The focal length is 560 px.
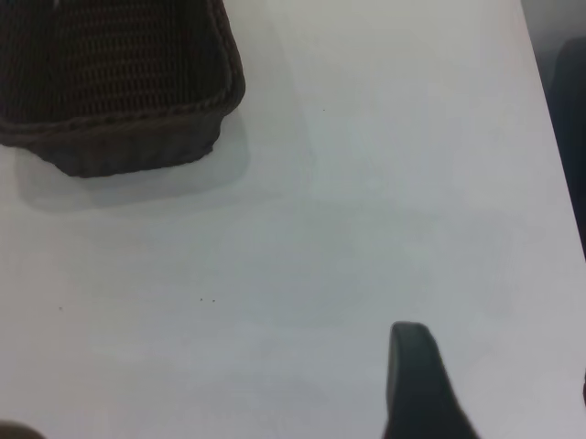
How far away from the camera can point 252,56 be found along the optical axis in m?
0.592

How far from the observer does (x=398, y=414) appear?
0.090 meters

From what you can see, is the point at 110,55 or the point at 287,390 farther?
the point at 110,55

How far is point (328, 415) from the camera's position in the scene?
412 millimetres

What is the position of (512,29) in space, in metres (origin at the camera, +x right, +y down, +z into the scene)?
(0.262, -0.228, 0.657)

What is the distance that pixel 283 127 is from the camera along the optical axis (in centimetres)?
54.8

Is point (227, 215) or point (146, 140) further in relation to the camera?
point (227, 215)

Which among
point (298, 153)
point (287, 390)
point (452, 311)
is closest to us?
point (287, 390)

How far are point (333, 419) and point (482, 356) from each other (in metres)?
0.133

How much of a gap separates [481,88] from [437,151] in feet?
0.354

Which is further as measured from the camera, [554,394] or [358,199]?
[358,199]

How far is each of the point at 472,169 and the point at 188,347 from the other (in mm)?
318

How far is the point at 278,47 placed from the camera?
1.980 feet

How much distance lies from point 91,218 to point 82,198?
2.2 cm

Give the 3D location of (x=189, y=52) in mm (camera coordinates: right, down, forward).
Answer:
(-91, -159, 519)

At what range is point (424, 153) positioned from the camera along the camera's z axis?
549 millimetres

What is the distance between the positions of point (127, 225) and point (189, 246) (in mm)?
56

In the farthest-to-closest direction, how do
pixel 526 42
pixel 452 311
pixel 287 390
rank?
pixel 526 42, pixel 452 311, pixel 287 390

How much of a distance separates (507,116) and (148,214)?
1.242 ft

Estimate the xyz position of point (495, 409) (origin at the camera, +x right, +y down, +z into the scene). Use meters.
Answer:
(0.158, 0.141, 0.428)

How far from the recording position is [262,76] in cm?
57.9

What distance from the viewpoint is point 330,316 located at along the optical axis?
17.77 inches

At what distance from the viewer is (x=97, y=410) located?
15.68 inches
